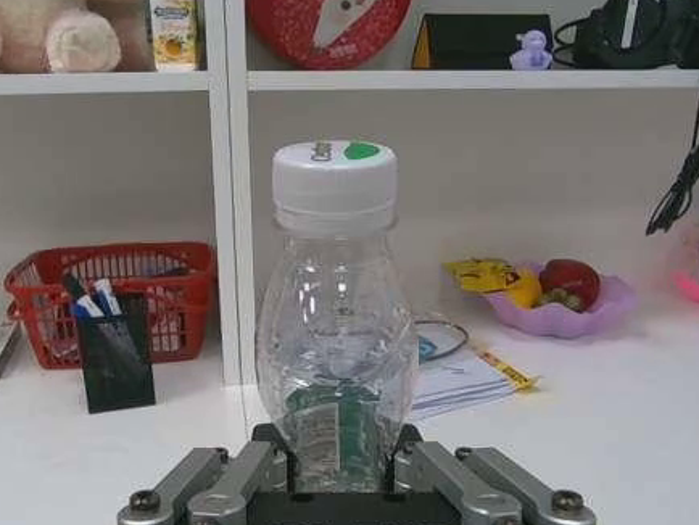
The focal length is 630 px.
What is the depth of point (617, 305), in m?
0.836
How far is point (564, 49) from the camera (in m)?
0.836
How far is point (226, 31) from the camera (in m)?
0.610
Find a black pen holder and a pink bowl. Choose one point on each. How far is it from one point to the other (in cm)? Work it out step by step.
Black pen holder: at (116, 356), depth ≈ 66.3 cm
Pink bowl: at (551, 301), depth ≈ 84.3 cm
Offset in the image plane ≈ 53.2 cm
Depth offset = 84.3 − 66.3 = 18.0 cm
Straight-line distance = √(offset in the image plane² + depth offset²) = √(53.2² + 18.0²) = 56.2 cm
